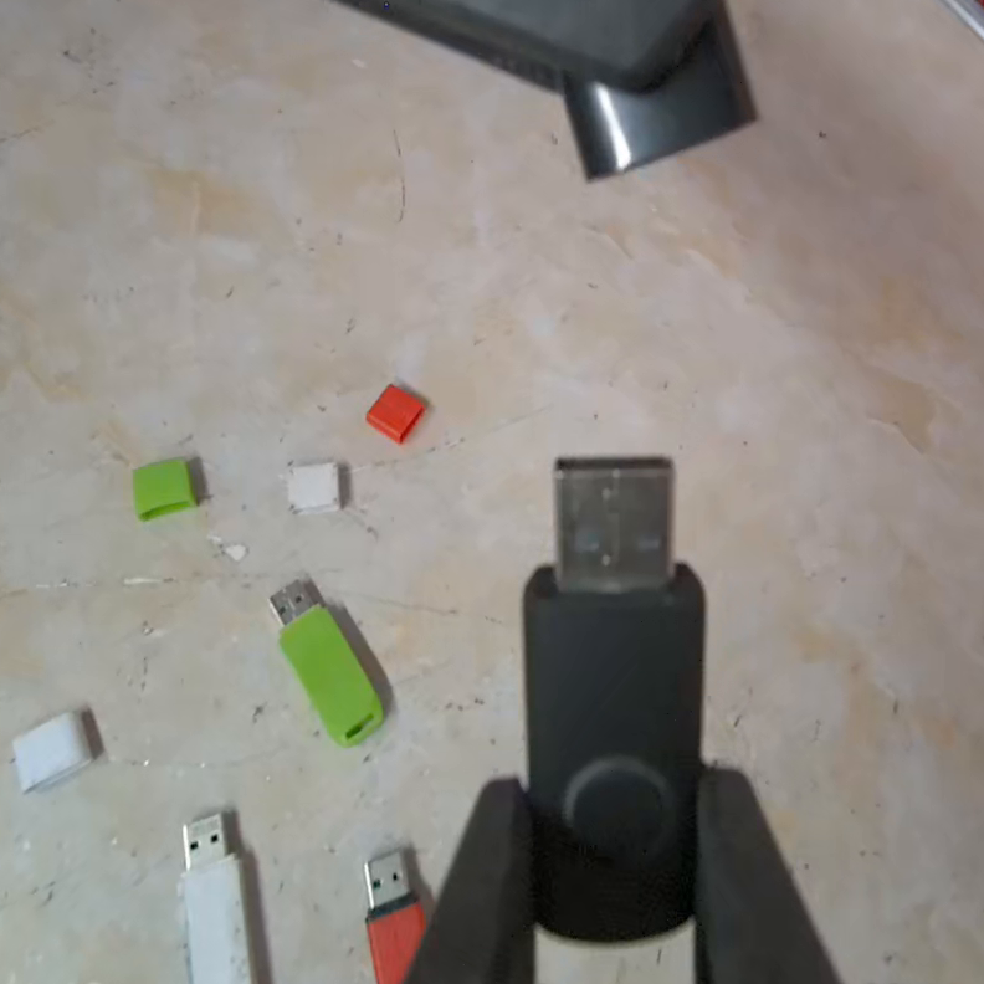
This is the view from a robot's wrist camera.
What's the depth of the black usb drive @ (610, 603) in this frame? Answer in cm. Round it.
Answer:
9 cm
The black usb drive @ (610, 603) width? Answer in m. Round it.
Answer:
0.02 m
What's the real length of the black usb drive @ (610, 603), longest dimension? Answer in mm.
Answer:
50 mm
